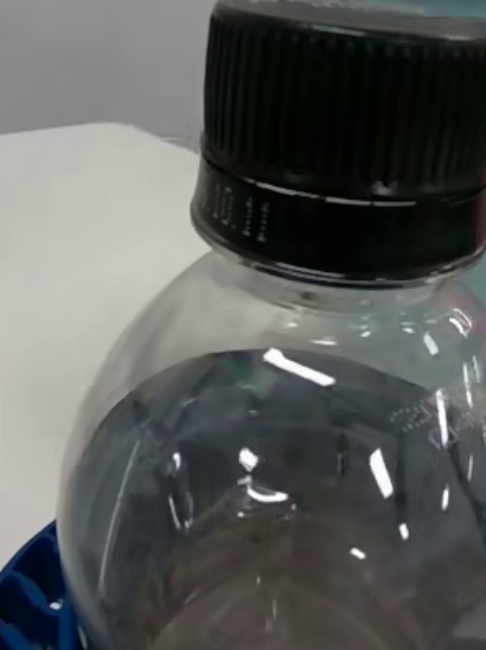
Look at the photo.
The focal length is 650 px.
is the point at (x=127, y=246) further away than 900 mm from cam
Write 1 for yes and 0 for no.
0
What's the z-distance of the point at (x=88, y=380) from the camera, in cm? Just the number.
38.5
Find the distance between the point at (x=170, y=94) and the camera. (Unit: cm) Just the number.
153.8
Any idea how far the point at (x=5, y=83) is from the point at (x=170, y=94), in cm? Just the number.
39.4
